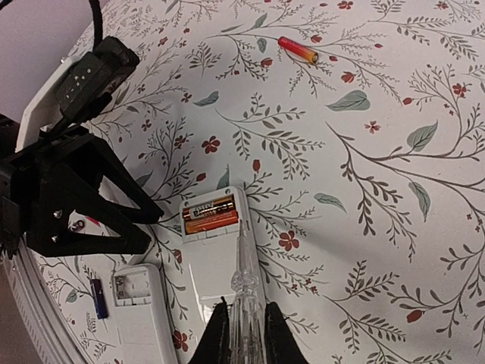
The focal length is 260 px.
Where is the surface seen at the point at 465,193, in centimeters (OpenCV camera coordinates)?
(15.0, 0.9, 13.1)

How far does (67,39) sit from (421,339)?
0.825 m

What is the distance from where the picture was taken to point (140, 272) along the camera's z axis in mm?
201

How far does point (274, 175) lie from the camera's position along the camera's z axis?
190 mm

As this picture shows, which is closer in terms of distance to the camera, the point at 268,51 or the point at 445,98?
the point at 445,98

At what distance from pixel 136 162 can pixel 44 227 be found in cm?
13.7

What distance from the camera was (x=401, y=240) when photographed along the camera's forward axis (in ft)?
0.468

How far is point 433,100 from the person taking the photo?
155mm

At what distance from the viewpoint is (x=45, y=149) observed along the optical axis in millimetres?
131

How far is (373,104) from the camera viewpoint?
174 millimetres

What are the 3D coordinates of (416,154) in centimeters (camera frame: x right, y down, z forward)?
(12.0, -1.8, 15.2)

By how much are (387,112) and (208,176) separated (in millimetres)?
150

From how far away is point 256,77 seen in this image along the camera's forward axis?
0.223 metres

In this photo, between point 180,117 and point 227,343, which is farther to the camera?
point 180,117

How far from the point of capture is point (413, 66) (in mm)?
167

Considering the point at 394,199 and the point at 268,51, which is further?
the point at 268,51

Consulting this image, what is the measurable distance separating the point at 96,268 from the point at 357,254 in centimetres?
25.2

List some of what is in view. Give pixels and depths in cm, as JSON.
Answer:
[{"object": "batteries", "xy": [210, 215], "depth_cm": 18.5}]
